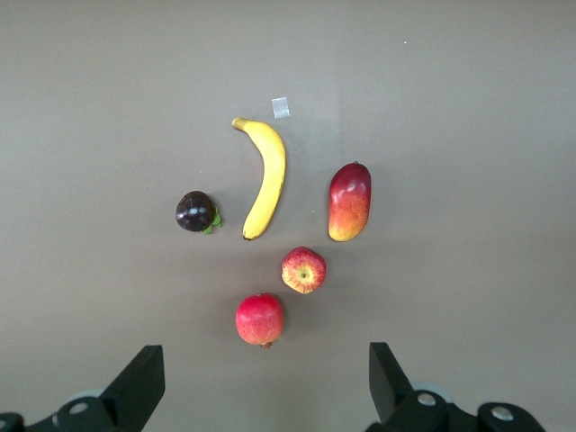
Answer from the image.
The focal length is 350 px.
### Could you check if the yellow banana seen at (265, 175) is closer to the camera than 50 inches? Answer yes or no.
yes

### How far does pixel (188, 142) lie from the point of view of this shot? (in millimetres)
556 millimetres

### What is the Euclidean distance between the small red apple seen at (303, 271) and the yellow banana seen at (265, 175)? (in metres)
0.155 metres

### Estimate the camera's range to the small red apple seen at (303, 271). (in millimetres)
523 millimetres

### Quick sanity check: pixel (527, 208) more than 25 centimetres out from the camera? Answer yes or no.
yes

